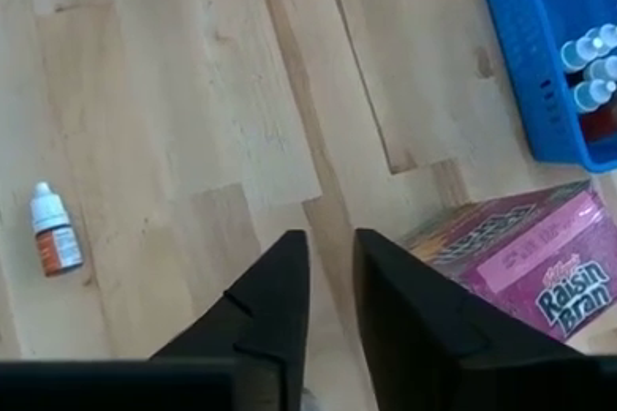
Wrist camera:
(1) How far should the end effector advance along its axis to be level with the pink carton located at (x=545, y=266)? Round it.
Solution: Approx. 6 cm.
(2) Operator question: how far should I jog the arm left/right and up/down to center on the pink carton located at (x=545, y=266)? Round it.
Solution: Right: 8 cm / down: 4 cm.
